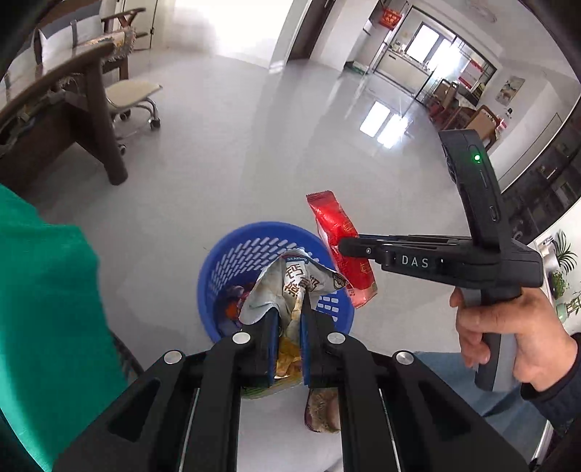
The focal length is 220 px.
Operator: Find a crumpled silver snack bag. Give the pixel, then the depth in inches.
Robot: (291,287), 4.3 inches
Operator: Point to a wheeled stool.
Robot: (134,94)
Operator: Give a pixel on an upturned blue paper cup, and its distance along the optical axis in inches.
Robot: no upturned blue paper cup in view
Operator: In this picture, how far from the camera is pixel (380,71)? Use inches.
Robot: 135.7 inches
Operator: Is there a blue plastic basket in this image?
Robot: yes
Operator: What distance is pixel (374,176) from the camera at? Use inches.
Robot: 41.9 inches
